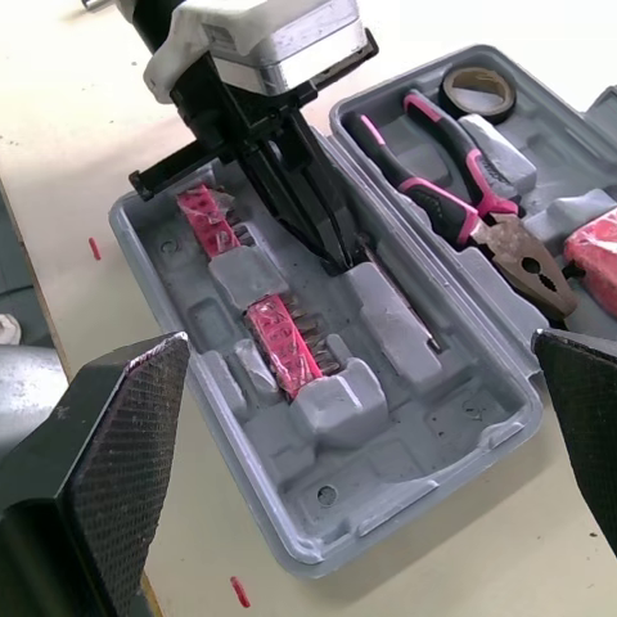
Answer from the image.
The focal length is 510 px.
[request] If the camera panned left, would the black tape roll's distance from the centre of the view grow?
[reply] yes
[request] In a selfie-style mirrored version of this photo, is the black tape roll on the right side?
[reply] no
